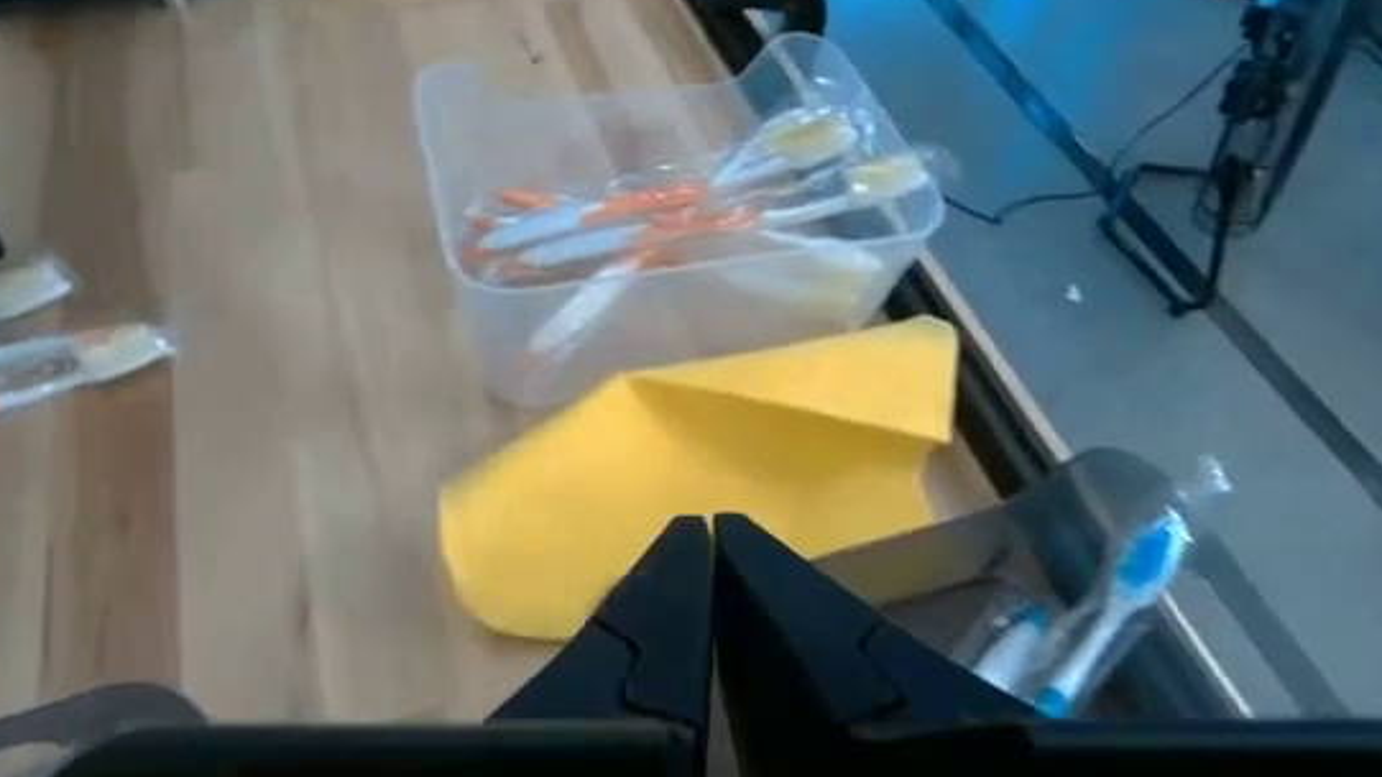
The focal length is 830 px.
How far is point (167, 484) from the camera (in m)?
0.32
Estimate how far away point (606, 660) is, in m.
0.07
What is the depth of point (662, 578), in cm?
8.3
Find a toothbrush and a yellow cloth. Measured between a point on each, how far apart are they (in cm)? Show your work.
Toothbrush: at (111, 351), depth: about 34.6 cm
Yellow cloth: at (782, 435), depth: about 32.7 cm
Difference across the image: about 28.2 cm
Depth difference = 34.6 - 32.7 = 1.9 cm
Straight-line distance = sqrt(difference across the image^2 + depth difference^2) = sqrt(28.2^2 + 1.9^2) = 28.3 cm
